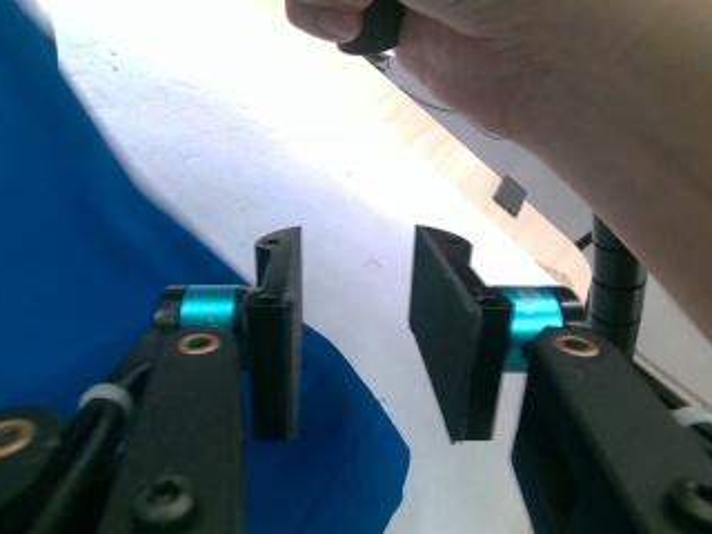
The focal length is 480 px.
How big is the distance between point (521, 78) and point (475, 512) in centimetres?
13.3

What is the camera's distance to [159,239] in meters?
0.15

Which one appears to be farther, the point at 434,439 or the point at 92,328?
the point at 434,439

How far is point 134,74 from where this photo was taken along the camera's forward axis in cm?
20.0

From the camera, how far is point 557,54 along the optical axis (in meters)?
0.12

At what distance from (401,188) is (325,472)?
0.526 feet

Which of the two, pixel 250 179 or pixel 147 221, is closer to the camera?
pixel 147 221

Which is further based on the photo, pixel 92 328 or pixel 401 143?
pixel 401 143

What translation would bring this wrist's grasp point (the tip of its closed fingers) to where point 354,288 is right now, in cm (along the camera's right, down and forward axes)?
(-0.1, 0.6, 8.1)

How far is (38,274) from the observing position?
0.12 m

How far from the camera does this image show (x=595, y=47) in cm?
11.6

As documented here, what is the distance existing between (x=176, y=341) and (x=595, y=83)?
11.2cm

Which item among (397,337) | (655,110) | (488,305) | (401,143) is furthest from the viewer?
(401,143)

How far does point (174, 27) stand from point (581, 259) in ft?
0.96

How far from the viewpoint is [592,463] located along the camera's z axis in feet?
0.19

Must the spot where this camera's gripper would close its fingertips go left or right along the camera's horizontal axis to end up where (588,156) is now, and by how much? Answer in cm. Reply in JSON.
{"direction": "right", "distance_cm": 5.9}

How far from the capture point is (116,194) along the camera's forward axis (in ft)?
0.50

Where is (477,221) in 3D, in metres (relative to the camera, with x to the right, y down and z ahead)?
(0.067, -0.026, 0.278)

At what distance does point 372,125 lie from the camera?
28.2 centimetres

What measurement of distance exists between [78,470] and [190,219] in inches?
4.95

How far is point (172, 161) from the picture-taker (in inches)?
7.14

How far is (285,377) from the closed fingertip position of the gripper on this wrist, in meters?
0.04

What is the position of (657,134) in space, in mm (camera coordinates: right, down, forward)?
(68, -30, 115)

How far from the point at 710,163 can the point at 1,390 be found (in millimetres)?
165

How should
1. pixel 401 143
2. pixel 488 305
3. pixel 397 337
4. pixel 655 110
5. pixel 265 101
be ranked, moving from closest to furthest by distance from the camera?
pixel 488 305
pixel 655 110
pixel 397 337
pixel 265 101
pixel 401 143

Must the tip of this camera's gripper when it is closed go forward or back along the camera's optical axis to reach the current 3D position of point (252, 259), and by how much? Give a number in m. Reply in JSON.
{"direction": "forward", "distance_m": 0.062}

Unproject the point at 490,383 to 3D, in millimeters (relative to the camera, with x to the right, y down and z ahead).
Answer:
(24, 21, 88)
